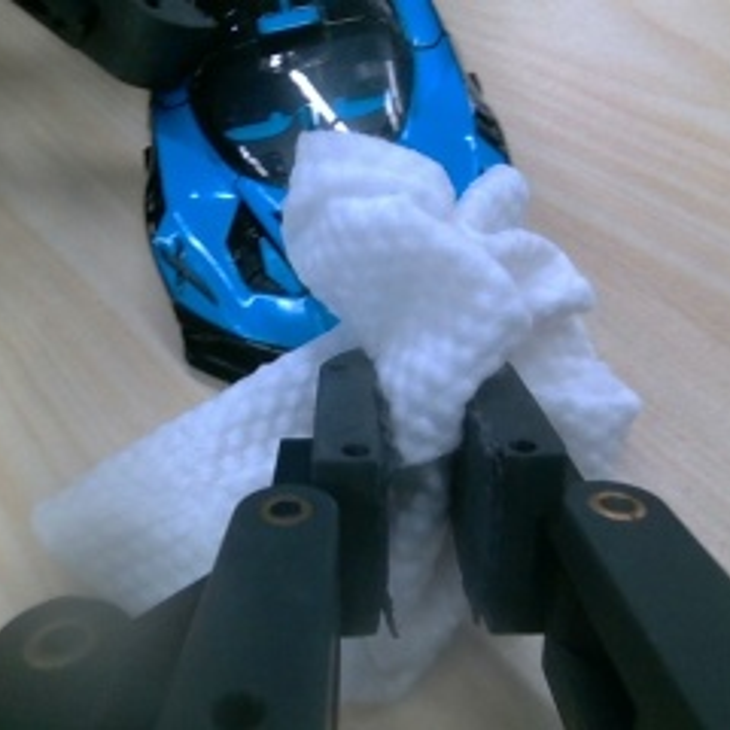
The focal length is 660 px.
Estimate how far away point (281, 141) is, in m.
0.12
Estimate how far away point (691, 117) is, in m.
0.15
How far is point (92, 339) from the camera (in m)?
0.14
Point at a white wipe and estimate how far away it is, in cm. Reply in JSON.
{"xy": [457, 296], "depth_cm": 7.5}
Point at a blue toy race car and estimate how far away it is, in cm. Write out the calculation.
Pixel: (260, 68)
Endpoints: (150, 179), (447, 39)
Span in the image = √((447 − 150)² + (179 − 39)²) = 328 px
Physical span ≈ 6.6 cm
Depth = focal length × physical span / span in the image = 660 × 6.6 / 328 = 13.3 cm
